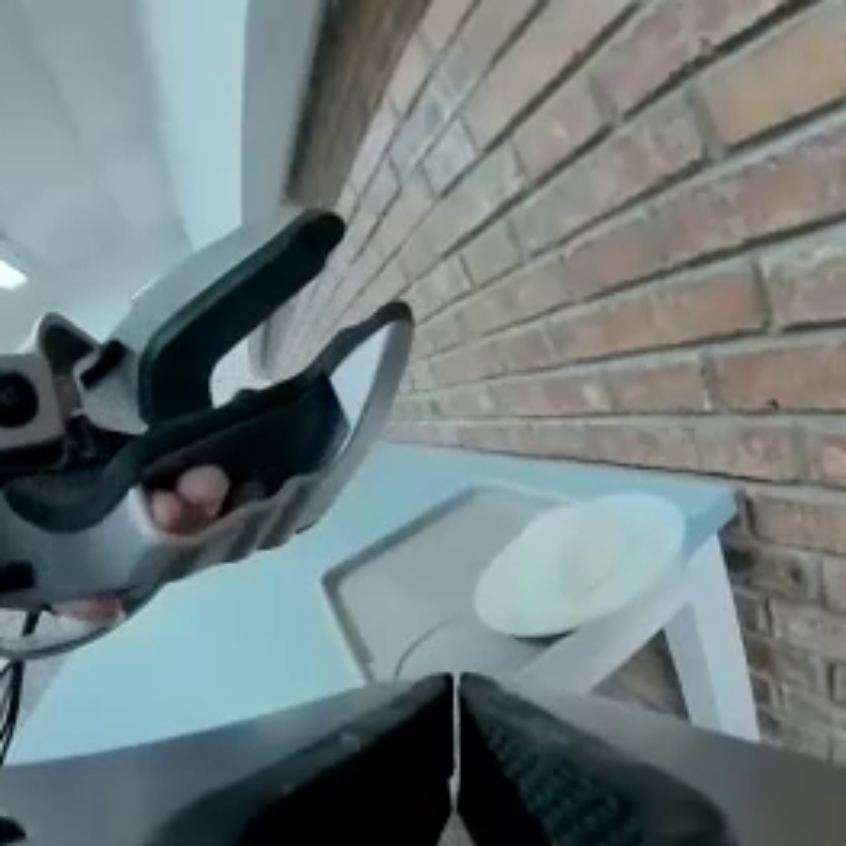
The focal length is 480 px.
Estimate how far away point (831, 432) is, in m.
0.288
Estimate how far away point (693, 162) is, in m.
0.289
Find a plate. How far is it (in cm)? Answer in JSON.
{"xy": [570, 558], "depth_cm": 35.1}
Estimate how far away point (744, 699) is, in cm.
42.3
